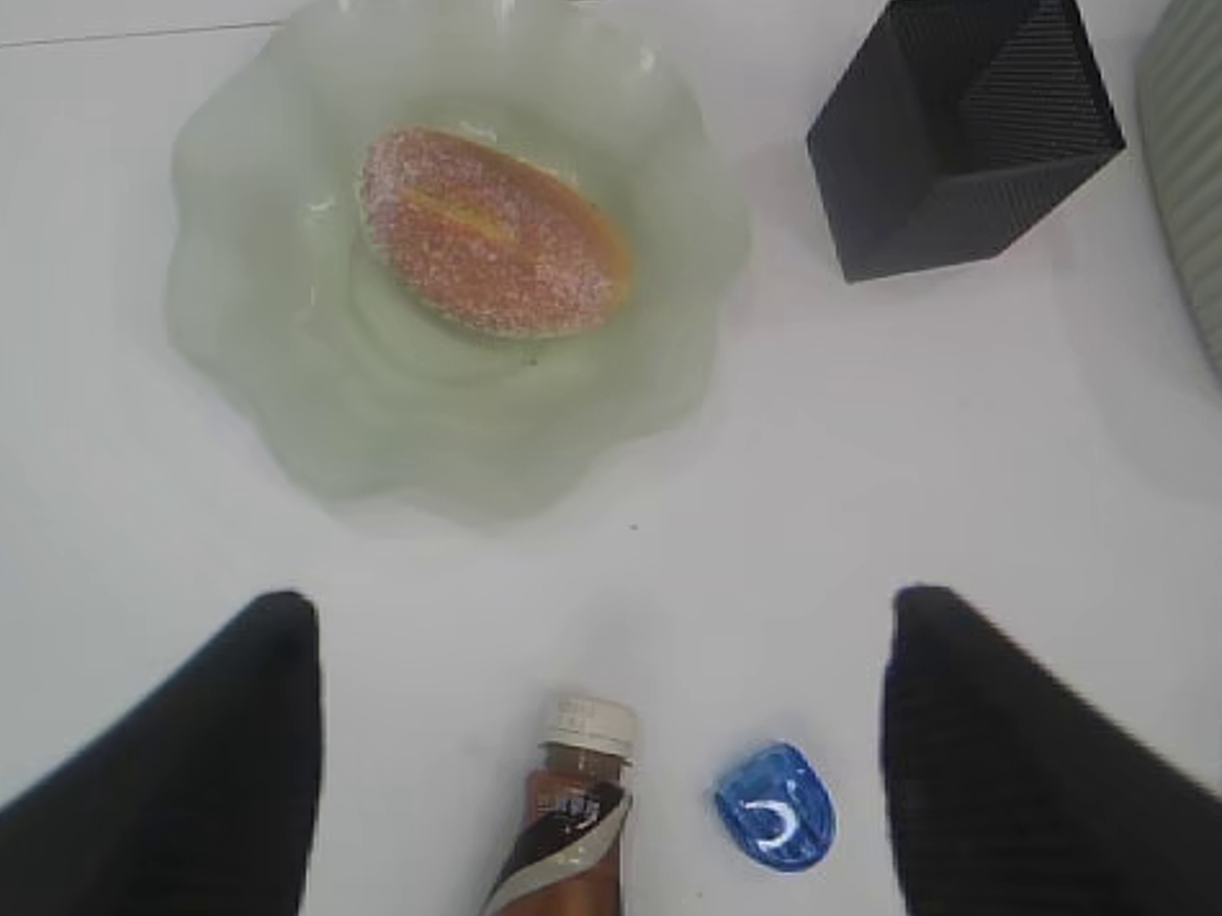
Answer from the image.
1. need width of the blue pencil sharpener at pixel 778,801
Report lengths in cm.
around 3.8 cm
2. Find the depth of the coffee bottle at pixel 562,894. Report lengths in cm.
around 41.5 cm
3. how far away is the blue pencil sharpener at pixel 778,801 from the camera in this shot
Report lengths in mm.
around 458 mm
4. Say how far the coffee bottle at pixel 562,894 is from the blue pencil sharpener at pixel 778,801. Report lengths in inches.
around 3.5 in
